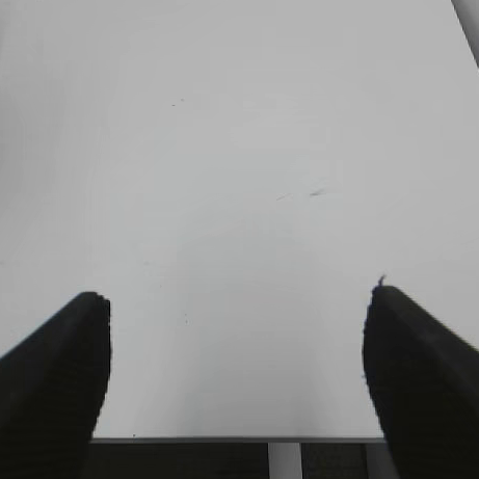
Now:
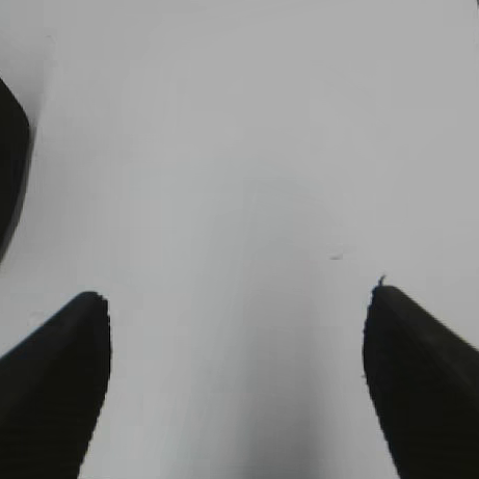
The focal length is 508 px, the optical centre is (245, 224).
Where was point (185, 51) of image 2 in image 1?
[147, 11]
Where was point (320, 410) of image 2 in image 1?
[311, 344]
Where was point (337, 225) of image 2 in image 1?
[314, 164]
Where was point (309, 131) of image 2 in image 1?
[279, 79]
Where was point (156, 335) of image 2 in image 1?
[126, 278]
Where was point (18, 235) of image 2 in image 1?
out of view
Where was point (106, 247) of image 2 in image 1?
[68, 194]
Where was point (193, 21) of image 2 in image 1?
out of view
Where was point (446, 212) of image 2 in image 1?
[425, 148]
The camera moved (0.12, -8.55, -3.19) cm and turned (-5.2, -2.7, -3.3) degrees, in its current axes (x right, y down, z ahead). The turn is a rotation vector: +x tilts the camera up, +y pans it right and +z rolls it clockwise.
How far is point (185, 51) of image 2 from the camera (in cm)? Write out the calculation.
In image 1: (147, 11)
Lens distortion: small
Corrected for the turn = (147, 11) rotated by (5.2, 2.7, 3.3) degrees = (182, -49)
Shift in y = -49 − 51 = -100 px
Pixels from centre = -49 − 224 = -273 px
Depth = (focal length × move down − pixels from centre × move ahead) ÷ shift = (508 × (-8.55) − (-273) × (-3.19)) ÷ (-100) = (-4343.4 − 870.87) ÷ (-100) = -5214.27 ÷ (-100) = 52.1 cm
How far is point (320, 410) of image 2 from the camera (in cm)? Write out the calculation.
In image 1: (311, 344)
Lens distortion: small
Corrected for the turn = (311, 344) rotated by (5.2, 2.7, 3.3) degrees = (328, 301)
Shift in y = 301 − 410 = -109 px
Pixels from centre = 301 − 224 = 77 px
Depth = (focal length × move down − pixels from centre × move ahead) ÷ shift = (508 × (-8.55) − 77 × (-3.19)) ÷ (-109) = (-4343.4 − (-245.63)) ÷ (-109) = -4097.77 ÷ (-109) = 37.6 cm
